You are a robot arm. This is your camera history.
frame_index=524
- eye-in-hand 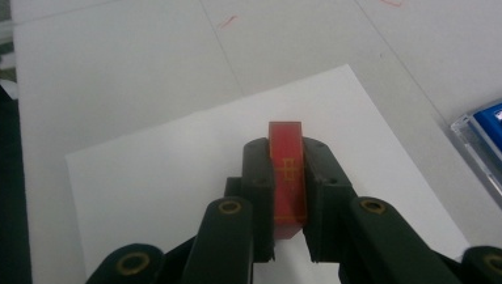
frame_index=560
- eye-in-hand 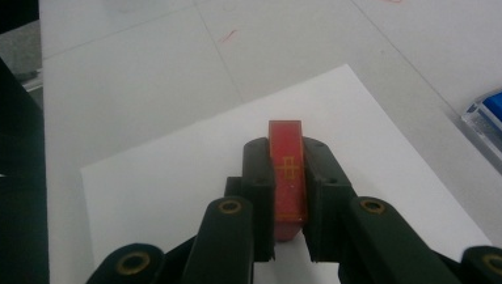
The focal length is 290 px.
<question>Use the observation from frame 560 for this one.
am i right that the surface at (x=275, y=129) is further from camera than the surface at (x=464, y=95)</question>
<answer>No</answer>
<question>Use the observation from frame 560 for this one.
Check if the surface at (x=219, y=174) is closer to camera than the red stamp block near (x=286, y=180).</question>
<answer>No</answer>
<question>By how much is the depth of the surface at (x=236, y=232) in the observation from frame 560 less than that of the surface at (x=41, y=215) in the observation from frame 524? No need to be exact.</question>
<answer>0.06 m</answer>
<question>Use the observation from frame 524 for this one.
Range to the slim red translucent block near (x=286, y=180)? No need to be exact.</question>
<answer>About 0.09 m</answer>
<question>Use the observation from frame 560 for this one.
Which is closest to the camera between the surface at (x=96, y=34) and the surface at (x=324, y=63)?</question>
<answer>The surface at (x=324, y=63)</answer>
